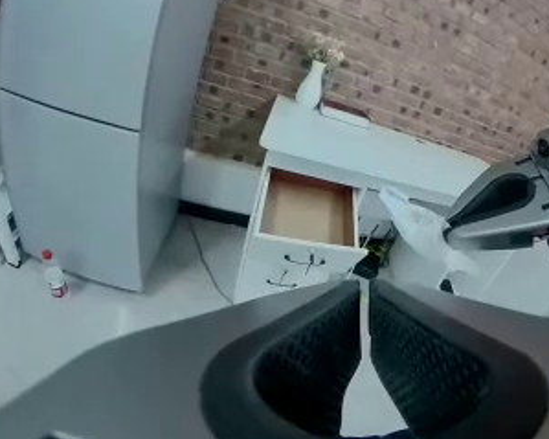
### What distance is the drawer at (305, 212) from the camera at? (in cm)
99 centimeters

